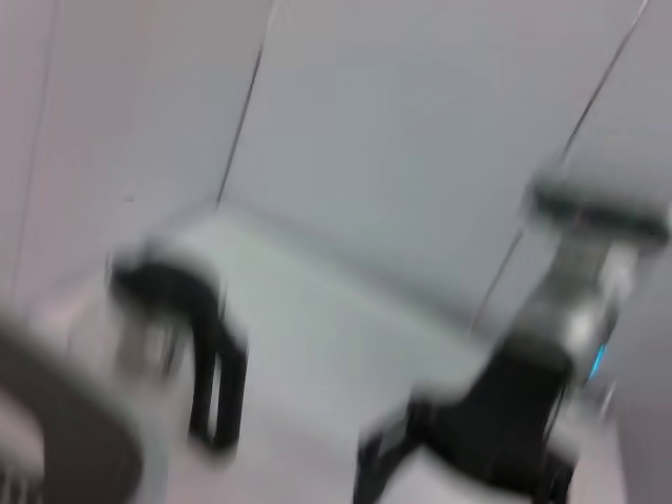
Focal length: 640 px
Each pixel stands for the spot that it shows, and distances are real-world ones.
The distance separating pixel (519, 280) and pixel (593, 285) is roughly 379 millimeters.
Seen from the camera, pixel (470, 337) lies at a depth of 816 millimeters.
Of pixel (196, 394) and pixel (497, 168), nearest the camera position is pixel (196, 394).
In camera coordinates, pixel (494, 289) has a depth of 819 millimeters.
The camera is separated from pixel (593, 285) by 433 millimeters.
